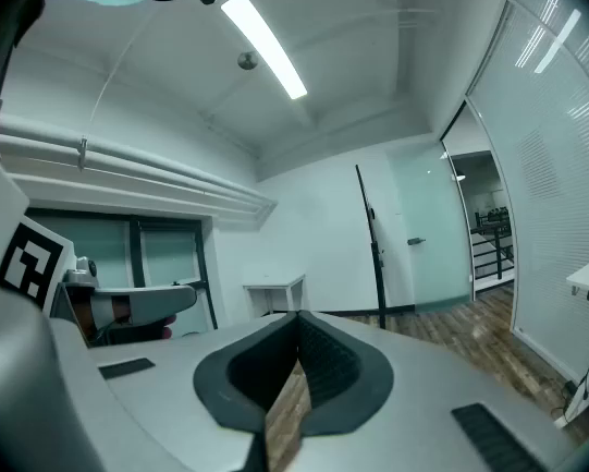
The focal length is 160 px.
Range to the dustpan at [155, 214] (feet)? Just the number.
Can't see any dustpan

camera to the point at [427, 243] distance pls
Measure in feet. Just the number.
6

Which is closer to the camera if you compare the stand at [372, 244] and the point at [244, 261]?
stand at [372, 244]

